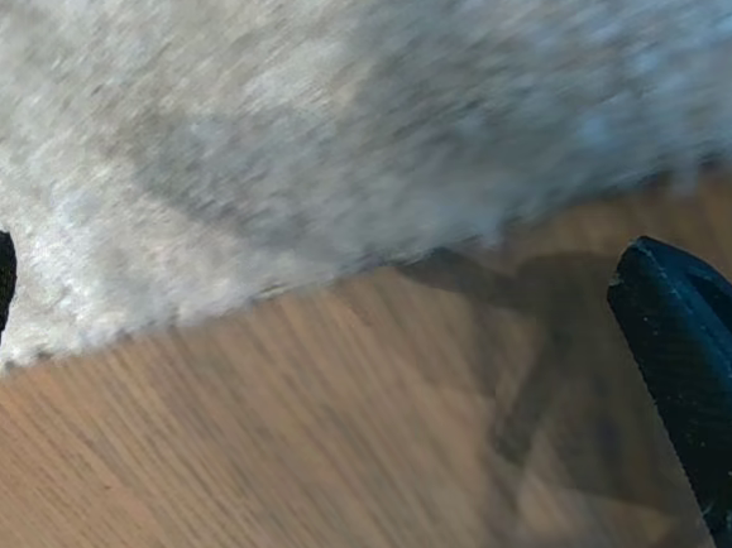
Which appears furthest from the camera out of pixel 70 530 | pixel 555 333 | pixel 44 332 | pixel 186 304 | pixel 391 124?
pixel 70 530

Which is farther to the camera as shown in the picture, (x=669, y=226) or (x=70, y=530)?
(x=70, y=530)

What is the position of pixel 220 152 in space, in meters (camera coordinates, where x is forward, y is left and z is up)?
(0.148, 0.027, 0.022)

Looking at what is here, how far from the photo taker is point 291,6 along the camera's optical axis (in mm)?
129

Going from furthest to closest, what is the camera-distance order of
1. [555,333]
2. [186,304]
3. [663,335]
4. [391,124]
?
[186,304] > [555,333] > [391,124] > [663,335]

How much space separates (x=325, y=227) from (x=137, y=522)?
14.3cm

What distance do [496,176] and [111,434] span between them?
0.477 feet

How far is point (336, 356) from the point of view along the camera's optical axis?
17.9cm

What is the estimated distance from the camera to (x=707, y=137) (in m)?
0.127

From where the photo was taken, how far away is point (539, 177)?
13.7 cm

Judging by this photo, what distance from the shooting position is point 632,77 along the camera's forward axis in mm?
120

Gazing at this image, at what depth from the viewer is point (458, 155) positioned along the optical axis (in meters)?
0.135

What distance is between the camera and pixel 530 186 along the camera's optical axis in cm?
13.9

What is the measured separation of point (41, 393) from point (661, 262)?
18.0 cm

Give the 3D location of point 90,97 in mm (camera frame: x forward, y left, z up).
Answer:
(152, 53, 34)

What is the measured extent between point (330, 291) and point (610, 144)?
64 mm

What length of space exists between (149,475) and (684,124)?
17.3 cm

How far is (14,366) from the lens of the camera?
8.95 inches

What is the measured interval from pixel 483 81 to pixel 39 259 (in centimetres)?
11.5

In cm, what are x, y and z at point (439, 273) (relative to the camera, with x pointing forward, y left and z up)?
(15.8, -1.3, 0.0)

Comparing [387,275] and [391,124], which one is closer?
[391,124]

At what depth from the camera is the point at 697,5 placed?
11.2 cm

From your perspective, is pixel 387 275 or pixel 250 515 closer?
pixel 387 275
